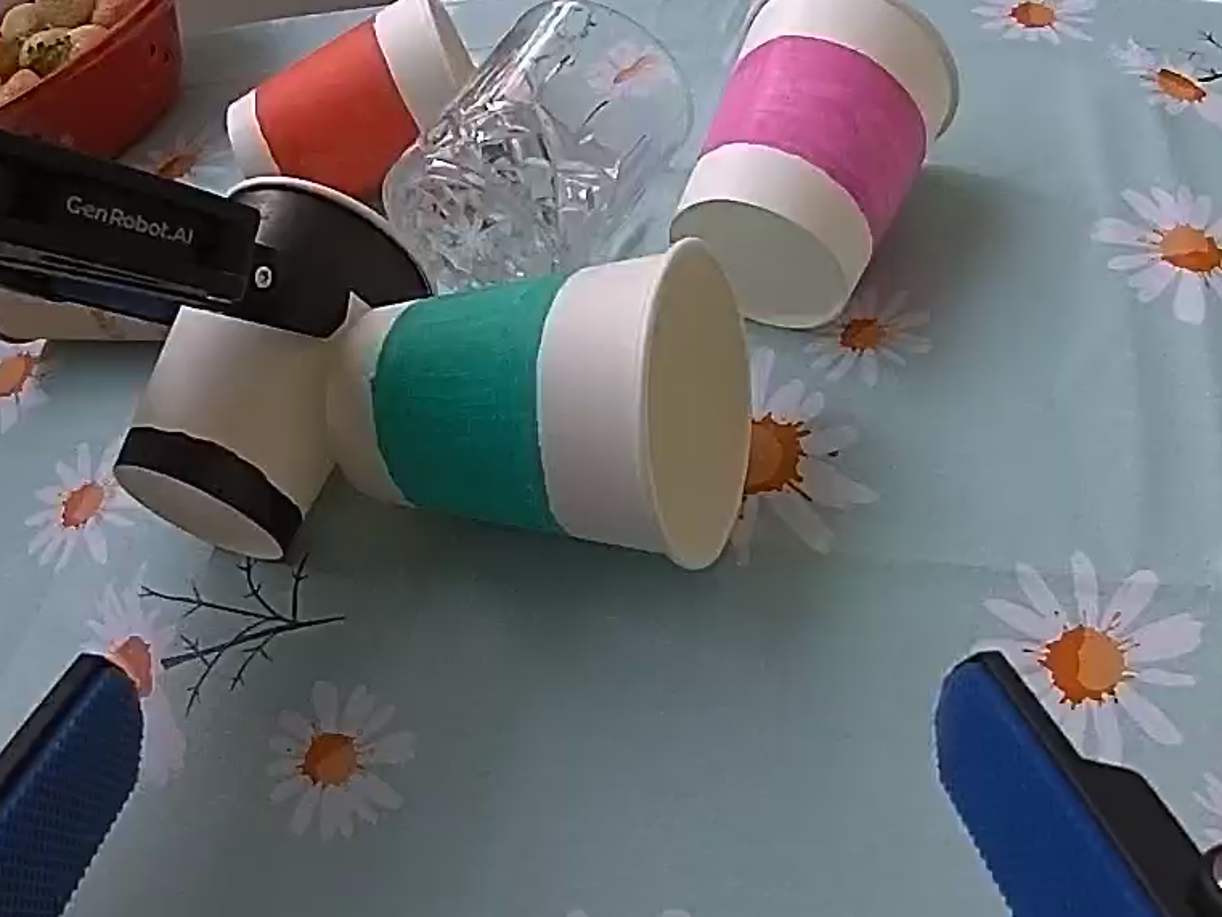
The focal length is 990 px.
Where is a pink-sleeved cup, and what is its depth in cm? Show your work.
Pixel: (842, 85)
Opposite edges: (721, 97), (902, 202)
Size in the image = √((902 - 721)² + (202 - 97)²) = 209 px
Actual size ≈ 5.9 cm
Distance = focal length · actual size / size in the image = 990 · 5.9 / 209 = 27.9 cm
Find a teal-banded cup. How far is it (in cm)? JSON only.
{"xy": [583, 405], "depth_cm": 20.4}
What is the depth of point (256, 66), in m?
0.503
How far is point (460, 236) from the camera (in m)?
0.301
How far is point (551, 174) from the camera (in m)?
0.280
